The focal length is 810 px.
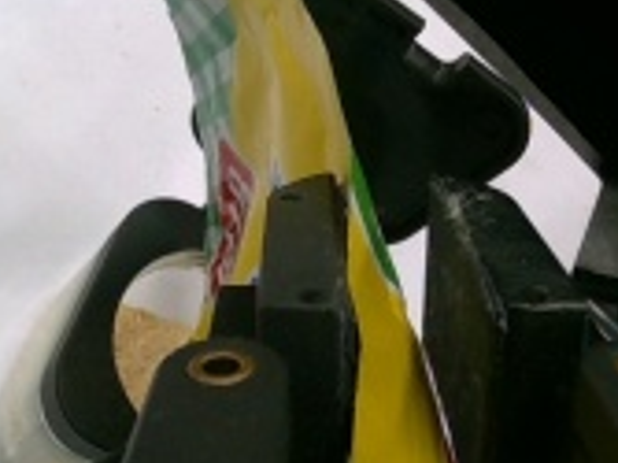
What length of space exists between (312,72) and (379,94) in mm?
62

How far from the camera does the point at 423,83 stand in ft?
0.63

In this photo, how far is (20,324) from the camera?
0.27m

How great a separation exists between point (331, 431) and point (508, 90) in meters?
0.13

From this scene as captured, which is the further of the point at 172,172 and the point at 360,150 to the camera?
the point at 172,172

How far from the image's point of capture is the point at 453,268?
0.10 m

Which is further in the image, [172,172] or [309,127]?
[172,172]

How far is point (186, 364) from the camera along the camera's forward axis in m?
0.07

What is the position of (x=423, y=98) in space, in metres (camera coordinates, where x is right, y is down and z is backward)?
(0.028, -0.032, -0.196)

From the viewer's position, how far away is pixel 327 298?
0.08m

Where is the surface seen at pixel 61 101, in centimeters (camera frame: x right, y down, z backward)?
(-9.7, -5.1, -31.3)

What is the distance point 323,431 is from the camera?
8.2cm

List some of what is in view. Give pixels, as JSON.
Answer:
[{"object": "bag", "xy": [286, 90]}, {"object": "small jar", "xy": [135, 335]}]

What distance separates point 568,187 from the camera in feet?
1.53

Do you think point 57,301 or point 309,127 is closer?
point 309,127

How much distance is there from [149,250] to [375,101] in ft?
0.23

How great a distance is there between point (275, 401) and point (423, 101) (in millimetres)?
138

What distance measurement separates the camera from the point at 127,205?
0.31m
